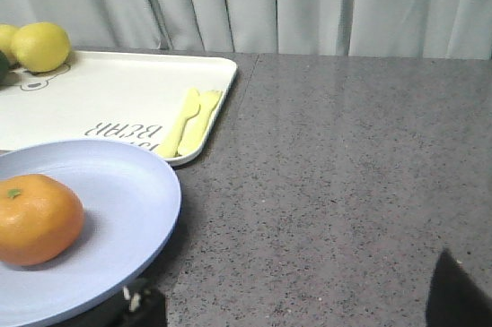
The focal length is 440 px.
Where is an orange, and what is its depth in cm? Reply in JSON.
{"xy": [36, 219], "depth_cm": 33.5}
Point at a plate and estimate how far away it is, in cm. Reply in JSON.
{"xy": [126, 207], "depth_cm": 41.4}
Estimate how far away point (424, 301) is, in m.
0.335
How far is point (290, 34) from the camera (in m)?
0.698
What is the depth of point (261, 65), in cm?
67.2
